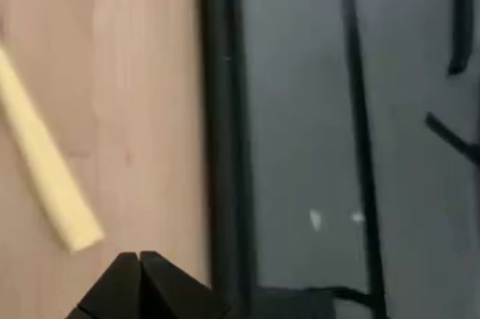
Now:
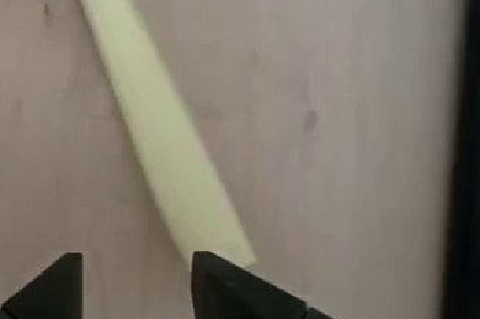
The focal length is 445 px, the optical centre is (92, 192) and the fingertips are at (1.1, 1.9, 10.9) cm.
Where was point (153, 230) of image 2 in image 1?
[40, 229]
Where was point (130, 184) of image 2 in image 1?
[23, 199]
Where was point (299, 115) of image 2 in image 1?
[122, 155]
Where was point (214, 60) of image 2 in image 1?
[73, 122]
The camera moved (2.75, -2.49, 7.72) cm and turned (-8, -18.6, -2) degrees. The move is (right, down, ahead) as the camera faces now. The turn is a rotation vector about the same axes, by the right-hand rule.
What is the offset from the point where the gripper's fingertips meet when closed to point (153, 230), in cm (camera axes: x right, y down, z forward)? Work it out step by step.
Match in image 1: (40, 229)
Lens distortion: small
Without the rotation = (40, 229) rotated by (8, 18.6, 2) degrees = (186, 167)
Parallax in y = 167 − 230 = -63 px
Pixels from centre = 167 − 192 = -25 px
Depth = (focal length × move down − pixels from centre × move ahead) / parallax = (445 × (-2.49) − (-25) × 7.72) / (-63) = (-1108.05 − (-193)) / (-63) = -915.05 / (-63) = 14.5 cm
Right of the camera = (x − centre x) × depth / focal length = (153 − 92) × 14.5 / 445 = 2.0 cm
Down from the camera = (y − centre y) × depth / focal length = (230 − 192) × 14.5 / 445 = 1.2 cm
Offset = (right, down, depth) − fingertips = (2.0, 1.2, 14.5) − (1.1, 1.9, 10.9) = (0.9, -0.7, 3.6) cm
Is that point where the fingertips would close? no
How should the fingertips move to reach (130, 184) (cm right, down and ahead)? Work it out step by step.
Match in image 1: (23, 199)
Lens distortion: small
Without the rotation = (23, 199) rotated by (8, 18.6, 2) degrees = (170, 136)
Parallax in y = 136 − 184 = -48 px
Pixels from centre = 136 − 192 = -56 px
Depth = (focal length × move down − pixels from centre × move ahead) / parallax = (445 × (-2.49) − (-56) × 7.72) / (-48) = (-1108.05 − (-432.32)) / (-48) = -675.73 / (-48) = 14.1 cm
Right of the camera = (x − centre x) × depth / focal length = (130 − 92) × 14.1 / 445 = 1.2 cm
Down from the camera = (y − centre y) × depth / focal length = (184 − 192) × 14.1 / 445 = -0.3 cm
Offset = (right, down, depth) − fingertips = (1.2, -0.3, 14.1) − (1.1, 1.9, 10.9) = (0.1, -2.2, 3.2) cm
Is that point where the fingertips would close? no
